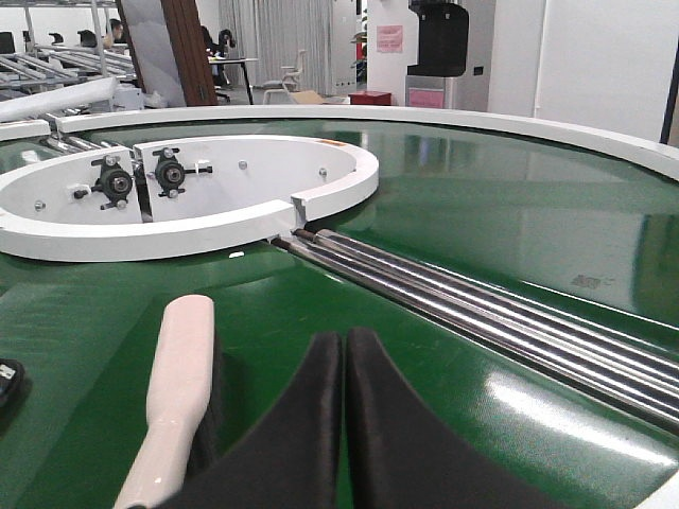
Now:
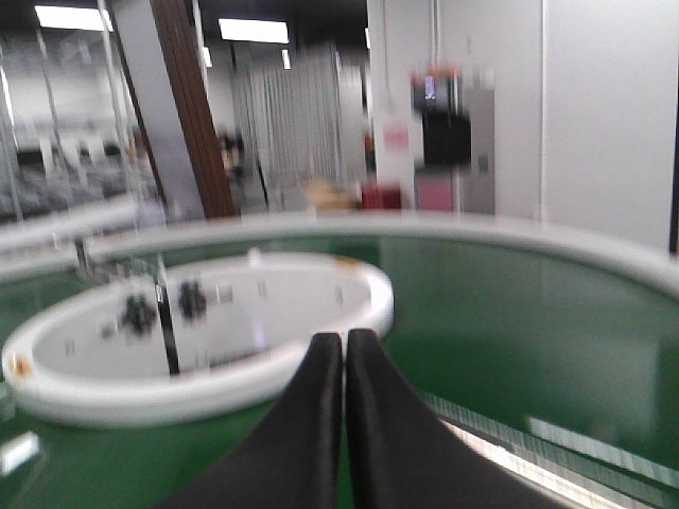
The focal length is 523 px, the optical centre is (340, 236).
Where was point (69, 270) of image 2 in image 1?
[40, 139]
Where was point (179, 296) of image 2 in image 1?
[156, 165]
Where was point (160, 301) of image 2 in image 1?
[135, 166]
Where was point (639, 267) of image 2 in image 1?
[630, 149]
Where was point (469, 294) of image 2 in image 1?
[456, 169]
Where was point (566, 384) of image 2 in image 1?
[547, 240]
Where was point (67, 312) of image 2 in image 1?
[35, 165]
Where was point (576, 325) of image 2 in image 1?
[562, 194]
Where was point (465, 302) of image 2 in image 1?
[451, 175]
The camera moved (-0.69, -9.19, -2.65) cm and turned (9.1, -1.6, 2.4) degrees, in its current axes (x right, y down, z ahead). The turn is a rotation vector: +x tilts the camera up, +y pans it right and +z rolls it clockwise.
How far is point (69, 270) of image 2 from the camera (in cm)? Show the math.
In image 1: (40, 139)
Lens distortion: small
Without the rotation = (40, 139) rotated by (-9.1, 1.6, -2.4) degrees = (61, 236)
Disparity in y = 236 - 270 = -34 px
Pixels from centre = 236 - 236 = 0 px
Depth = (focal length * move down - pixels from centre * move ahead) / disparity = (523 * (-9.19) - 0 * (-2.65)) / (-34) = (-4806.37 - 0) / (-34) = -4806.37 / (-34) = 141.4 cm
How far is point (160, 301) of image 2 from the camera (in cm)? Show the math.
In image 1: (135, 166)
Lens distortion: small
Without the rotation = (135, 166) rotated by (-9.1, 1.6, -2.4) degrees = (152, 258)
Disparity in y = 258 - 301 = -43 px
Pixels from centre = 258 - 236 = 22 px
Depth = (focal length * move down - pixels from centre * move ahead) / disparity = (523 * (-9.19) - 22 * (-2.65)) / (-43) = (-4806.37 - (-58.3)) / (-43) = -4748.07 / (-43) = 110.4 cm
